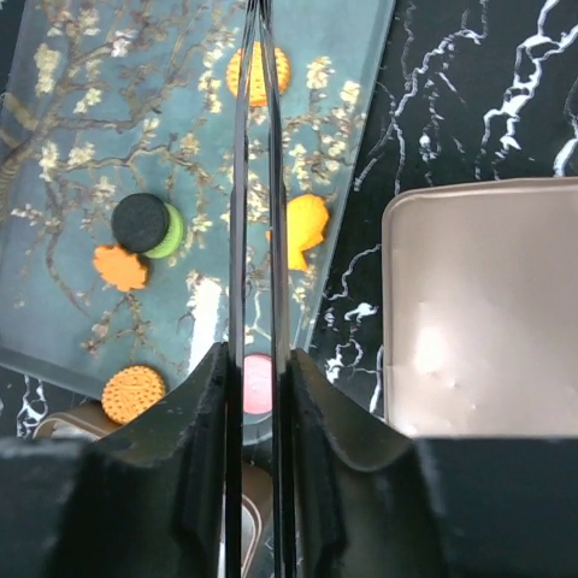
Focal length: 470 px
Question: Based on the image, should the gripper go right or left to steer clear of the round orange cookie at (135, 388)?
Answer: Right.

Question: In the photo, does the tray at (119, 101) sit to the right or to the left of the fingertips?
Answer: Left.

Question: Vertically in the image, from the tray at (119, 101) to the round orange cookie: up or down?
Answer: Down.

